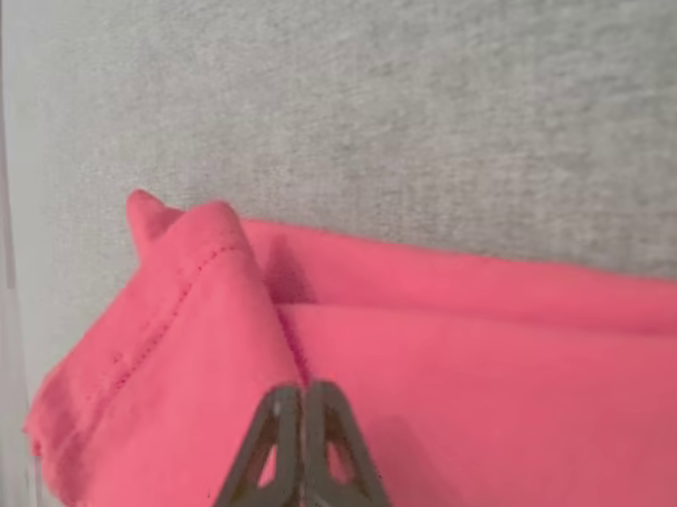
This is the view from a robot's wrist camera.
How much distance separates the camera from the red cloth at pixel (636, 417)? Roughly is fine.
About 3 inches.

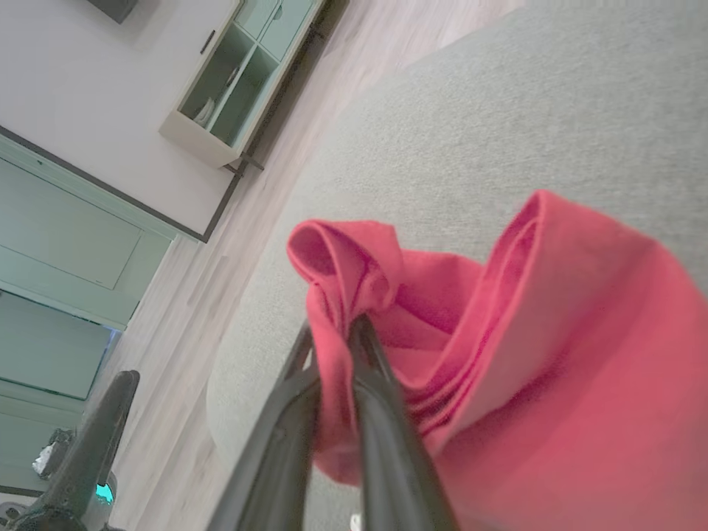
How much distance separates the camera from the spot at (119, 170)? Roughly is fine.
About 72 inches.

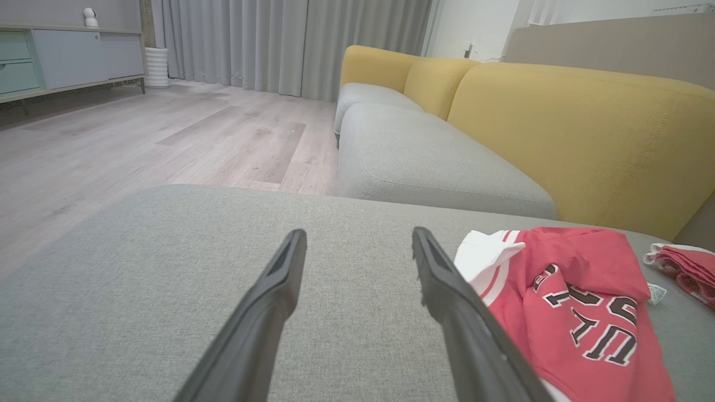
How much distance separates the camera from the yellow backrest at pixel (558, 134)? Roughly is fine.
About 32 inches.

